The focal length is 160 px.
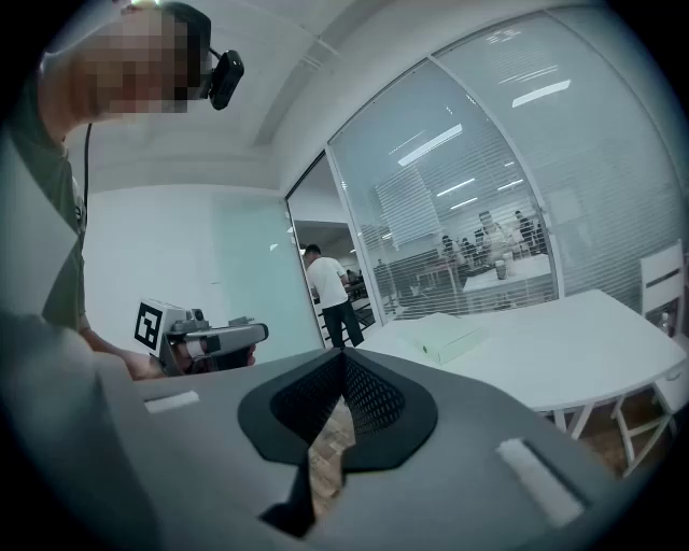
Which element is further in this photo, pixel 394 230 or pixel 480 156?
pixel 394 230

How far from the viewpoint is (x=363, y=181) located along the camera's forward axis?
106.1 cm

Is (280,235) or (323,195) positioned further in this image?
(323,195)

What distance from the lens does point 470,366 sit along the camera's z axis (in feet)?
1.235

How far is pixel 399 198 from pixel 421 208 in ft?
0.494

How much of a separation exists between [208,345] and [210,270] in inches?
60.50

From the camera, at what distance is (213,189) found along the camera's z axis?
1372 mm

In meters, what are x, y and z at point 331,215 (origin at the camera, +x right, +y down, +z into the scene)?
(-0.246, -0.894, 2.577)

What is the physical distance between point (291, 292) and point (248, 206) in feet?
3.546

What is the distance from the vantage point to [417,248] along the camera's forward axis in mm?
899

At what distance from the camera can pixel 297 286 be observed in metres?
1.757

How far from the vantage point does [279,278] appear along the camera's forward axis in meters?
1.650

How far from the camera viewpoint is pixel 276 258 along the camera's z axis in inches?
65.72

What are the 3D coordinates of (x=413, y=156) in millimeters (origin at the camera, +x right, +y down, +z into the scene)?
(394, -661, 792)

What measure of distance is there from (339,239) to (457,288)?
3240 mm

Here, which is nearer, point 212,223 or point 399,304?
point 399,304

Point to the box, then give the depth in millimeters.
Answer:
(444,335), 531 millimeters

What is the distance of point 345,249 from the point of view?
3792 millimetres
